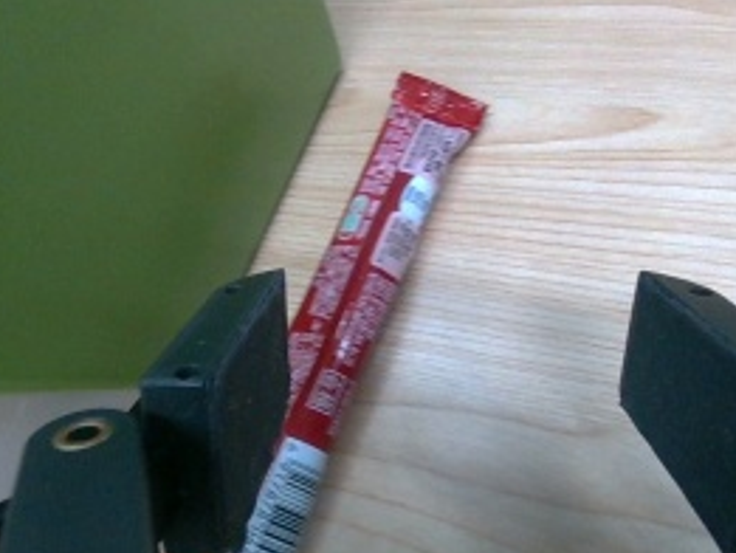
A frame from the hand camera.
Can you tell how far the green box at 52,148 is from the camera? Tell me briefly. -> Looks like 10.6cm.
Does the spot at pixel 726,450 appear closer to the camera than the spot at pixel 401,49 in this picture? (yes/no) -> yes
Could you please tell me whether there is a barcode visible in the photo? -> Yes, there is.
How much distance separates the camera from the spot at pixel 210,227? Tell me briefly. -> 15.2cm or so.
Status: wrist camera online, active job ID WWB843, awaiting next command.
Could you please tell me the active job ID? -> WWB843
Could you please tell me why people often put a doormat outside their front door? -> People use a doormat to wipe dirt and moisture off their shoes before going inside.
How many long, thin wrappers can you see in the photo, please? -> There is one long, thin wrapper.
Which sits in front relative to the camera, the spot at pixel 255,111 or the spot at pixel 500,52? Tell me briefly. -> The spot at pixel 255,111, I think.
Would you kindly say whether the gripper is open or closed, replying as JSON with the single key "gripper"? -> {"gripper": "open"}
